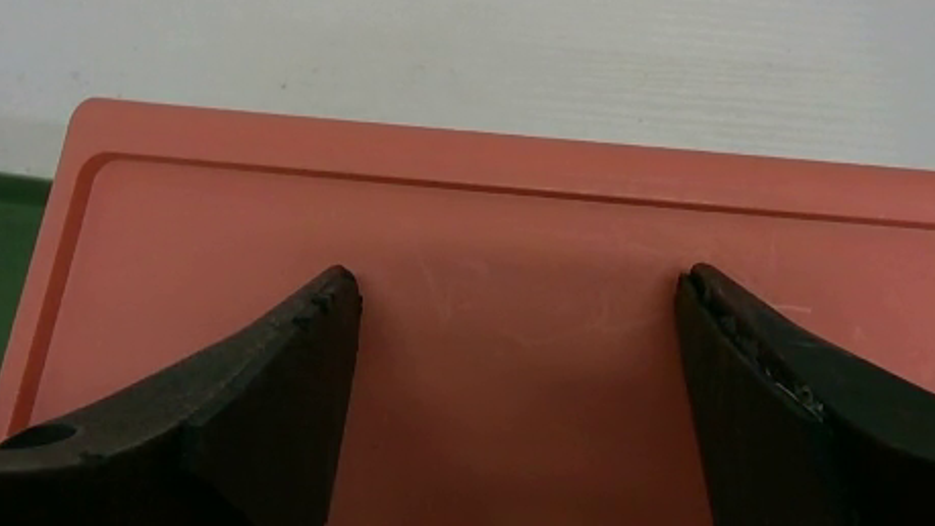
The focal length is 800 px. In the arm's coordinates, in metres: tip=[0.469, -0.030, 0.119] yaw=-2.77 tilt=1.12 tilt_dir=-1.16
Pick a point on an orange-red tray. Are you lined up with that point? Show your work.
Orange-red tray: at (520, 500)
Where the gripper would land, going straight down: (518, 289)
Gap right in the image ≈ 0.000 m
Gap up in the image ≈ -0.039 m
Image right, in the arm's axes = (cos(yaw), sin(yaw)) = (cos(-2.77), sin(-2.77)) = (-0.932, -0.363)
Image up, in the arm's axes = (-sin(yaw), cos(yaw)) = (0.363, -0.932)
Move = gap right · image right + gap up · image up = 0.000 · (-0.932, -0.363) + (-0.039) · (0.363, -0.932) = (-0.014, 0.036) m
Target = tip + move = (0.469, -0.030) + (-0.014, 0.036) = (0.455, 0.006) m
Length of the move = √((-0.014)² + 0.036²) = 0.039 m
Lined up (within 0.02 m)? 0.039 ≥ 0.02, so no
